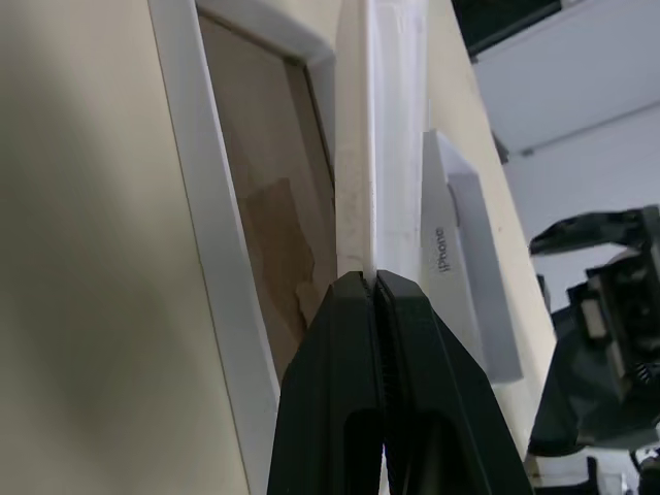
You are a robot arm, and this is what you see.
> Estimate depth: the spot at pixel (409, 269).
0.129 m
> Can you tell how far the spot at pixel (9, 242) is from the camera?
0.095 m
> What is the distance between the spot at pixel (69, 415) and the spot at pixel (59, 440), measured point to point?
0.006 m
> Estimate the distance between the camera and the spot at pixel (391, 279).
0.088 m
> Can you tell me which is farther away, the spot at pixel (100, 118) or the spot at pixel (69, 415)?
The spot at pixel (100, 118)
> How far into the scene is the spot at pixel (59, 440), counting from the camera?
0.093 m
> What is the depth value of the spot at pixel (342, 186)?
0.113 m
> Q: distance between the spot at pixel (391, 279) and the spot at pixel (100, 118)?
0.102 m
